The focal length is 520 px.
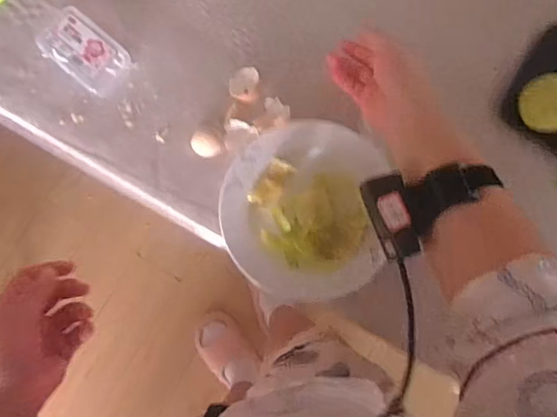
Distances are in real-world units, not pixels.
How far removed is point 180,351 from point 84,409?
0.839 ft

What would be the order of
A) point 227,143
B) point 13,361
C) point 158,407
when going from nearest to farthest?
point 13,361 → point 227,143 → point 158,407

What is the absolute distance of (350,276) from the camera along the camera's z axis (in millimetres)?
577

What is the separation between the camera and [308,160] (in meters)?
0.581

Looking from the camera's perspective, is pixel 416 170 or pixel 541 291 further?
pixel 416 170

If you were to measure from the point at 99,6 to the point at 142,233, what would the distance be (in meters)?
0.811

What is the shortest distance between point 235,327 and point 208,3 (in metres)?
0.862

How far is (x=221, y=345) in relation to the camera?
127.2cm

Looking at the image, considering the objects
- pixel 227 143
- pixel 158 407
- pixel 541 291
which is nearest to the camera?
pixel 541 291

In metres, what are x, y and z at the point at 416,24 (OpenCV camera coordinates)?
(0.173, -0.232, 0.641)

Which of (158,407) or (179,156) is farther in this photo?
(158,407)

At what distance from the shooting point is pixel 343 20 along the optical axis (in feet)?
2.061

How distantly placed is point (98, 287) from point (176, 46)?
871 millimetres

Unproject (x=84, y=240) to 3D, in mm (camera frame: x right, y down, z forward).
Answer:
(-487, 80, 1332)

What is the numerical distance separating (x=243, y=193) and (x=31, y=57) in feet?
0.940

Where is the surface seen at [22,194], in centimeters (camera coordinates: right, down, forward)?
(-65.3, -3.7, 136.0)

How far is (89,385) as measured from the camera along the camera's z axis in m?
1.273

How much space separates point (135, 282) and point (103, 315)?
0.108 metres

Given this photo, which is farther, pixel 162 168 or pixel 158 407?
pixel 158 407

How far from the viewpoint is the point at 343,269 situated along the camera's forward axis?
578 mm

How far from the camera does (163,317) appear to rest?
1.319m

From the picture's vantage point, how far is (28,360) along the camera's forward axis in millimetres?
403

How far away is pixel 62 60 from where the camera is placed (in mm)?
578
